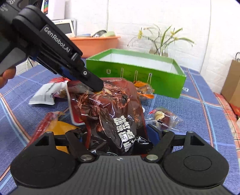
Estimate the camera's range to the point at (196, 61).
A: 54.2 cm
B: 103.5 cm
C: 376.5 cm
D: 197.4 cm
A: 54.2 cm

How far back from the lens is the point at (164, 27)?
A: 204.1 cm
B: 401.4 cm
C: 52.8 cm
D: 103.8 cm
C: 52.8 cm

When you look at this picture and think about how far things are from the camera, which would you say is nearer, the glossy dark brown snack bag at (118, 117) or the point at (201, 160)?
A: the point at (201, 160)
B: the glossy dark brown snack bag at (118, 117)
A: the point at (201, 160)

